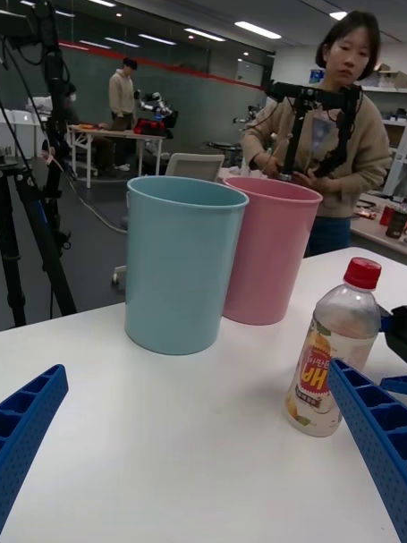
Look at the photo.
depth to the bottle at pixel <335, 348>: 0.324 m
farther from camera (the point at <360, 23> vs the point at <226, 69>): The point at <226, 69>
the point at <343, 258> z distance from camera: 0.946 m
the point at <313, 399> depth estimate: 0.359 m
